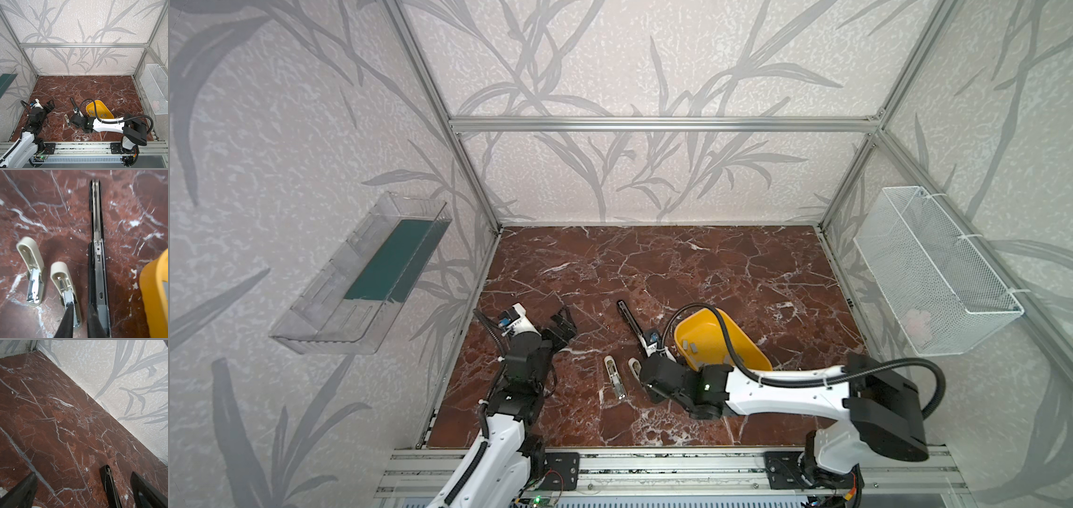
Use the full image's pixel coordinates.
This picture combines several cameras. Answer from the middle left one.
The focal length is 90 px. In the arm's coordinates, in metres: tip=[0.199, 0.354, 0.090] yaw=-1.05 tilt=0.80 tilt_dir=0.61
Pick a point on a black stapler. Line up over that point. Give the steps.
Black stapler: at (97, 228)
Going straight down, the gripper lands at: (82, 300)
Offset right in the picture ≈ 0.033 m
Offset up in the picture ≈ 0.120 m
Picture right, in the arm's axes = (cos(yaw), sin(yaw)) = (cos(-1.05), sin(-1.05)) = (0.498, -0.867)
Picture up, in the arm's axes = (-sin(yaw), cos(yaw)) = (0.867, 0.498)
Move = offset right × picture right + offset up × picture up = 0.033 × (0.498, -0.867) + 0.120 × (0.867, 0.498) = (0.120, 0.031) m
Goal = tip + move = (0.199, 0.354) + (0.120, 0.031) = (0.319, 0.385) m
Length of the move = √(0.120² + 0.031²) = 0.124 m
Already lined up (within 0.02 m)? 0.124 ≥ 0.02, so no
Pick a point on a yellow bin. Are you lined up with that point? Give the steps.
Yellow bin: at (152, 286)
Going straight down, the gripper lands at: (82, 300)
Offset right in the picture ≈ 0.096 m
Offset up in the picture ≈ 0.020 m
Picture right, in the arm's axes = (cos(yaw), sin(yaw)) = (cos(-1.05), sin(-1.05)) = (0.498, -0.867)
Picture up, in the arm's axes = (-sin(yaw), cos(yaw)) = (0.867, 0.498)
Move = offset right × picture right + offset up × picture up = 0.096 × (0.498, -0.867) + 0.020 × (0.867, 0.498) = (0.065, -0.073) m
Goal = tip + move = (0.199, 0.354) + (0.065, -0.073) = (0.264, 0.281) m
Length of the move = √(0.065² + (-0.073)²) = 0.098 m
Lined up (within 0.02 m)? 0.098 ≥ 0.02, so no
